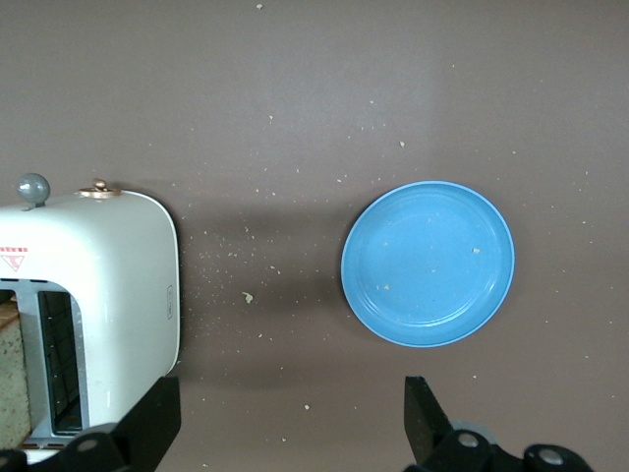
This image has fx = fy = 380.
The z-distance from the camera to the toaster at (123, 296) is three hundred fourteen millimetres.
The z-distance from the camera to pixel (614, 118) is four hundred twenty-seven millimetres.
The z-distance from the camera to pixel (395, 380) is four hundred ninety-two millimetres.
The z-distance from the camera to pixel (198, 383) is four hundred eighty-six millimetres.
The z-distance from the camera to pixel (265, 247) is four hundred fifty millimetres.
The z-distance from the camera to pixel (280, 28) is three hundred ninety-nine millimetres.
